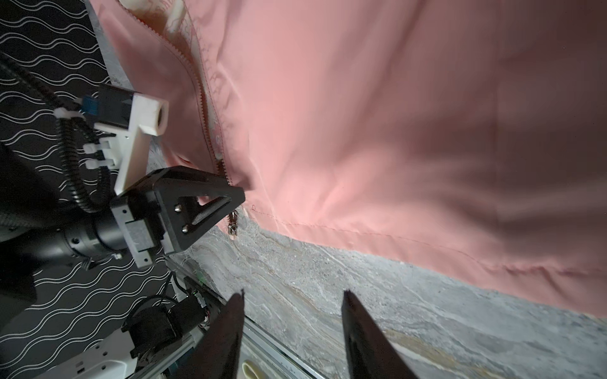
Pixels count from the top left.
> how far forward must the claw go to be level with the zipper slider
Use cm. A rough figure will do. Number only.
18
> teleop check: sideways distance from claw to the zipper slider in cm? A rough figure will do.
8 left
